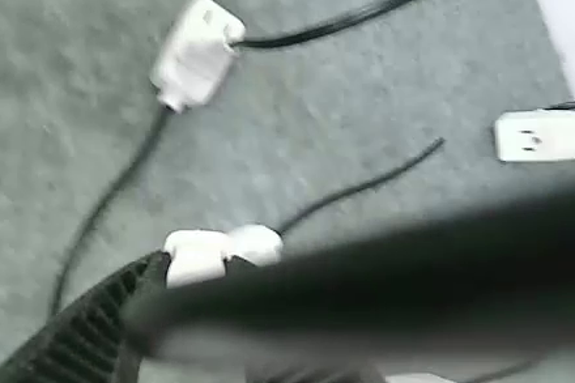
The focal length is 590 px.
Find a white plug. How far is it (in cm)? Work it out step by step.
Pixel: (532, 135)
Opposite edges: (544, 110), (544, 161)
Span in the image = 161 - 110 = 51 px
True span: about 3.4 cm
Depth = focal length * true span / span in the image = 590 * 3.4 / 51 = 39.3 cm
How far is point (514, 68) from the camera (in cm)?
43.1
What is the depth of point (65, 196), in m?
0.272
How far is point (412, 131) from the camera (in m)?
0.378
